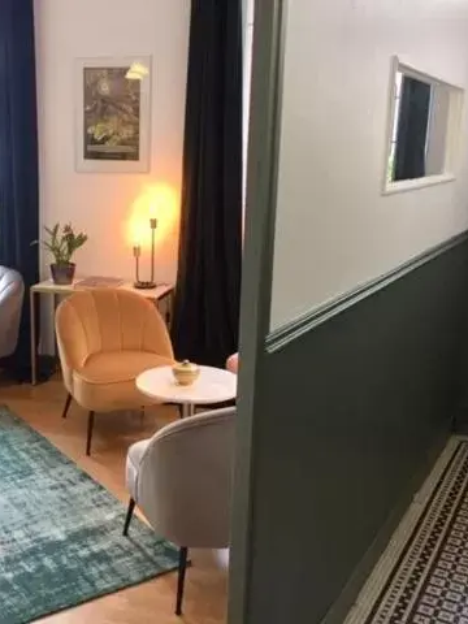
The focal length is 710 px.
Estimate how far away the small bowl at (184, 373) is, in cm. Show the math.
Endpoints: (172, 371), (199, 371)
True size ≈ 12.9 cm
Apparent size = 199 − 172 = 27 px
Distance = focal length × true size / apparent size = 710 × 12.9 / 27 = 339.2 cm
